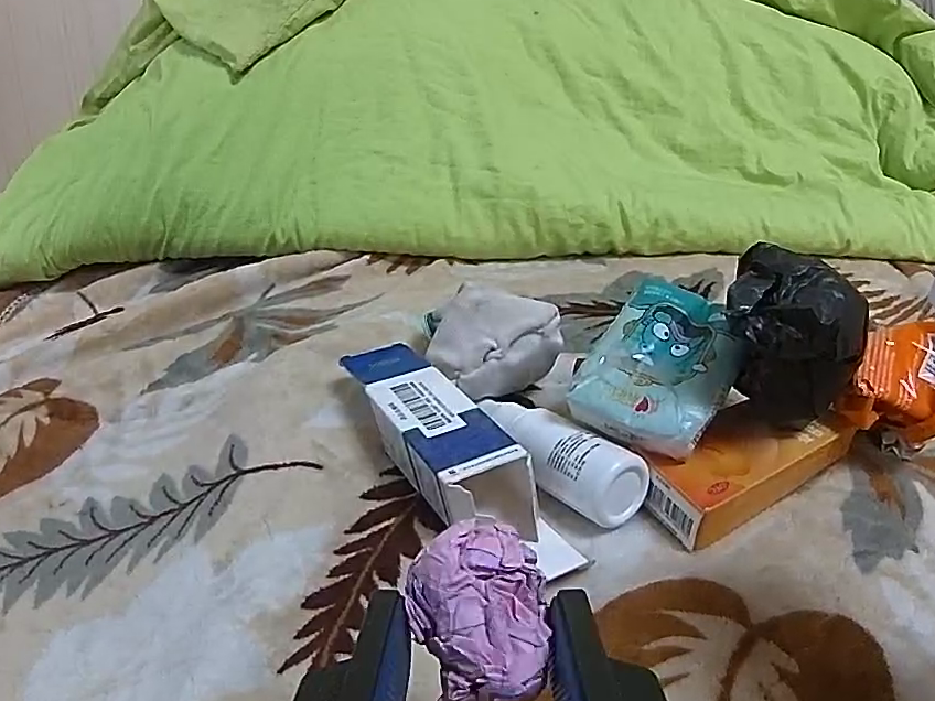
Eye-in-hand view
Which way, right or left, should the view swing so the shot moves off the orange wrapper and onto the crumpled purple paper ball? left
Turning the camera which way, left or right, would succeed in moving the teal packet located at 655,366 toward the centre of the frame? right
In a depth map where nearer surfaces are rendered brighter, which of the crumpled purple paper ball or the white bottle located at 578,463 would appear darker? the white bottle
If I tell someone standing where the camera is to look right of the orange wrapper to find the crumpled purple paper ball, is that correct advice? no
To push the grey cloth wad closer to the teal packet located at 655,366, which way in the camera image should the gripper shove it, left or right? right
